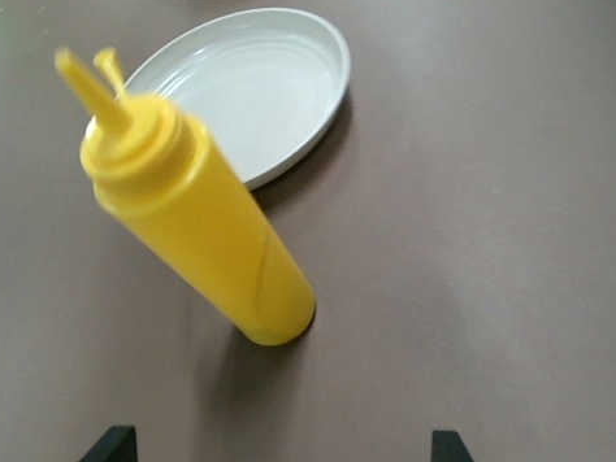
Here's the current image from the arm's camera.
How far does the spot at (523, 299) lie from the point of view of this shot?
about 247 mm
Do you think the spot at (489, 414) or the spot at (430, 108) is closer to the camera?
the spot at (489, 414)
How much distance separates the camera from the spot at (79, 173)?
about 416 mm
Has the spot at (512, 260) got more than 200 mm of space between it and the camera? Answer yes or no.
yes
